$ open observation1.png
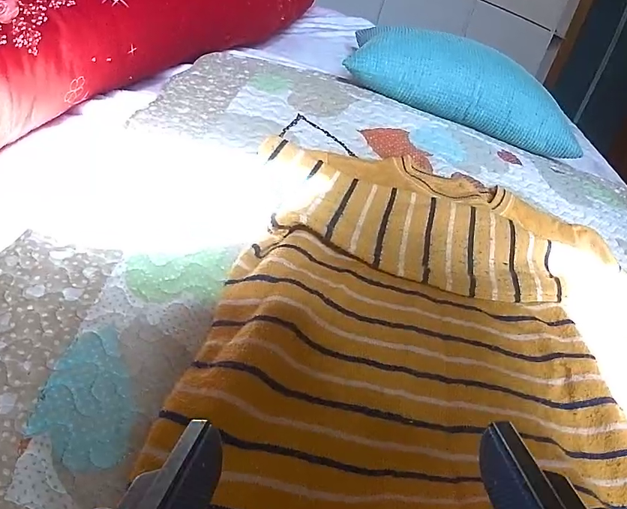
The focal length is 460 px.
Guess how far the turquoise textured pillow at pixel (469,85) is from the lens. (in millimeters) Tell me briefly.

Estimated at 684 mm.

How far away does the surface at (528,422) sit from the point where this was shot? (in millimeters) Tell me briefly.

About 262 mm from the camera.

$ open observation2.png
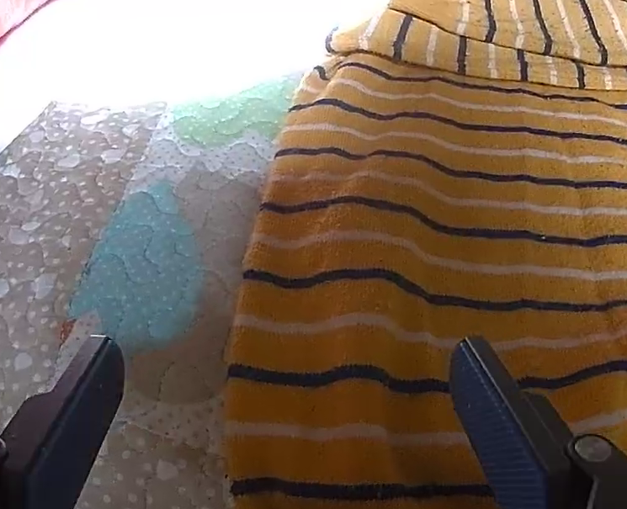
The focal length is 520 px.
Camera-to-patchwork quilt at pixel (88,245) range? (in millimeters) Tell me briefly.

Approximately 229 mm.

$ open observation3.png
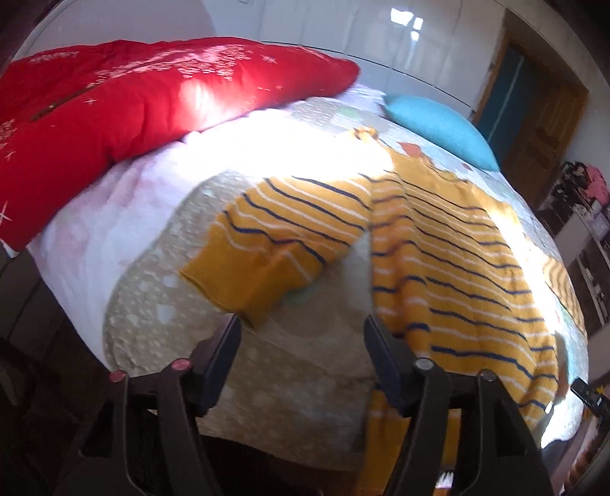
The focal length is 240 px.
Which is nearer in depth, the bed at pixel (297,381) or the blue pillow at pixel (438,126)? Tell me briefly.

Pretty sure it's the bed.

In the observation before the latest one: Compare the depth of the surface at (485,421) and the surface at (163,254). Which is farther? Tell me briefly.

The surface at (163,254), I'd say.

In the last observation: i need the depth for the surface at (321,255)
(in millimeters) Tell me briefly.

197 mm.

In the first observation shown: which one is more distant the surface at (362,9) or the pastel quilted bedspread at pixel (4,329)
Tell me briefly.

I'd go with the surface at (362,9).

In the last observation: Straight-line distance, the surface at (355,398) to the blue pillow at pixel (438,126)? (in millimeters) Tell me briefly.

Close to 728 mm.

